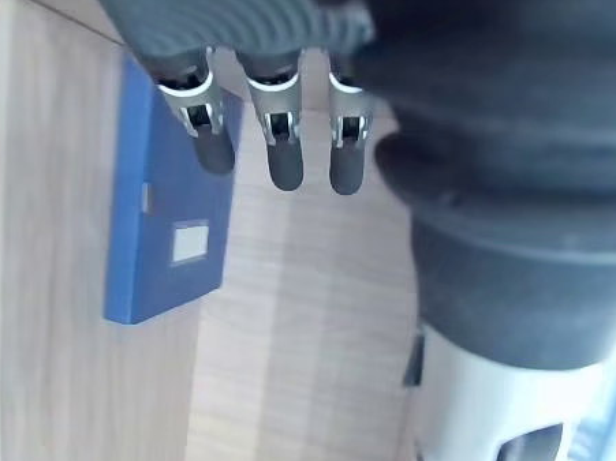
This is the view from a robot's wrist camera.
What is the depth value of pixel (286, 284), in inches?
The camera is 24.5 inches from pixel (286, 284).
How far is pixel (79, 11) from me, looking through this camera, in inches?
It's roughly 12.9 inches from the lens.
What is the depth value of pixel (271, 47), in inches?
Maybe 2.6 inches.
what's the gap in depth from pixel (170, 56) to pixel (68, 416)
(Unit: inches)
About 12.4 inches.
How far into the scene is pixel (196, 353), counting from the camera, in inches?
The camera is 25.1 inches from pixel (196, 353).
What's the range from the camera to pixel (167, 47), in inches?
I'd say 2.9 inches.
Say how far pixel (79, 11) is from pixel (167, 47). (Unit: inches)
12.6 inches or so.
